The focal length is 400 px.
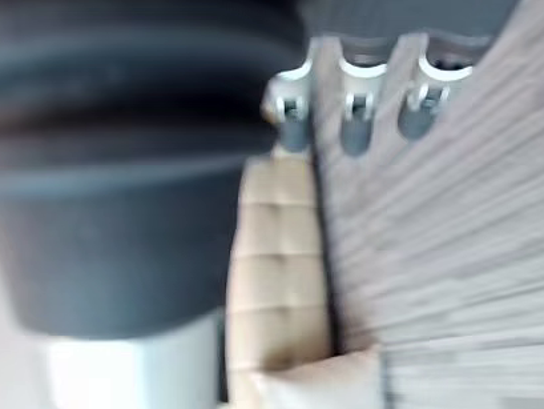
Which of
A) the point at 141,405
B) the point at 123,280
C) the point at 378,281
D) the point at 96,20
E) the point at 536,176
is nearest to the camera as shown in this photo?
the point at 96,20

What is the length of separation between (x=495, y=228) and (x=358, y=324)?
521 mm

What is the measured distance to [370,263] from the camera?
1.130m

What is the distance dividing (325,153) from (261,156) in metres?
1.402

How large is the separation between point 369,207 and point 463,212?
0.345 meters

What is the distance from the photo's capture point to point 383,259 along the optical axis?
1073mm

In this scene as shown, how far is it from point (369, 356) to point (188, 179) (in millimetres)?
1154

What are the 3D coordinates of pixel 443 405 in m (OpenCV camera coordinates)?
(0.381, 0.445, 0.830)

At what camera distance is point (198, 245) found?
0.084 metres

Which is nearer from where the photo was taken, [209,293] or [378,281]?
[209,293]

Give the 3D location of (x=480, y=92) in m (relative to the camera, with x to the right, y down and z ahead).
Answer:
(0.437, -0.232, 0.841)

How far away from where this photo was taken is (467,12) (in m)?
0.067

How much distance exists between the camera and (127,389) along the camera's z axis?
158mm

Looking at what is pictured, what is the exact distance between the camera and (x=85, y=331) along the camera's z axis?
0.271ft

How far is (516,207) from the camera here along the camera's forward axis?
0.732m

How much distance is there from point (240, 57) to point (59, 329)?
67mm

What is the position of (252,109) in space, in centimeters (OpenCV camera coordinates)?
(-0.3, -1.4, 6.4)

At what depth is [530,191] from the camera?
0.713 meters

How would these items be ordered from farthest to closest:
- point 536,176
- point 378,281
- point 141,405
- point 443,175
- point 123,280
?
point 378,281 → point 443,175 → point 536,176 → point 141,405 → point 123,280

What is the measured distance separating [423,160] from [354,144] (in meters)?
0.910

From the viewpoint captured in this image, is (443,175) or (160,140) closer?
(160,140)

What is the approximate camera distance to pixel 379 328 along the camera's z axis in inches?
41.64
